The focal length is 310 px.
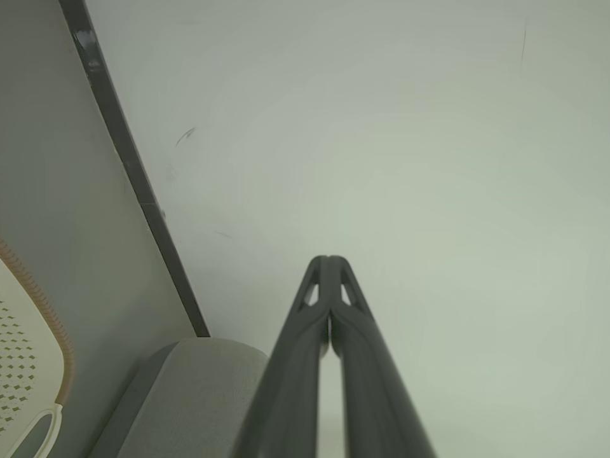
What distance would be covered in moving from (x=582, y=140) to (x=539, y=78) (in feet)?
0.375

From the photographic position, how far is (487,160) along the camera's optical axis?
1.462ft

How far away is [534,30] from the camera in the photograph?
0.370 metres

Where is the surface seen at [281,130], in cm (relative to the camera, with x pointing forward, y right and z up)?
(49.1, -3.6, 15.2)

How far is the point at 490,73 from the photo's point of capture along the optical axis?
0.400 meters

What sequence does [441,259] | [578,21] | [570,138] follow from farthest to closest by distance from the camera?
[441,259]
[570,138]
[578,21]

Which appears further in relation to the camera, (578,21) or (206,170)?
(206,170)

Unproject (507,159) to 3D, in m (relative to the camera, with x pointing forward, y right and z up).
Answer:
(0.439, 0.305, 0.106)

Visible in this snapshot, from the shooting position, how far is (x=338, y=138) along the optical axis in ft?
1.566

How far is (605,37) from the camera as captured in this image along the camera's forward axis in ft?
1.168

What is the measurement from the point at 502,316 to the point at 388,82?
0.487 m

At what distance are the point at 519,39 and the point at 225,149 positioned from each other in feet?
1.472

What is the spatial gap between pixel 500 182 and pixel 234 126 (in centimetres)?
42.6

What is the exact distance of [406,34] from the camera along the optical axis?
1.327 feet

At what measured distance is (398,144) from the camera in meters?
0.461

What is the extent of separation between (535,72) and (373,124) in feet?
0.744

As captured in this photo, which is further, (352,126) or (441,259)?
(441,259)

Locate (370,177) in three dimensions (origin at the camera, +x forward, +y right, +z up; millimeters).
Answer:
(491, 105, 82)

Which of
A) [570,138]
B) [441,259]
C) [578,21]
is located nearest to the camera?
[578,21]

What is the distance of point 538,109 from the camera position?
1.327 ft

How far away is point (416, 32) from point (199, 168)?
1.282 ft

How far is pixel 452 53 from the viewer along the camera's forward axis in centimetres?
40.1

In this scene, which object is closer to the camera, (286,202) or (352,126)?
(352,126)
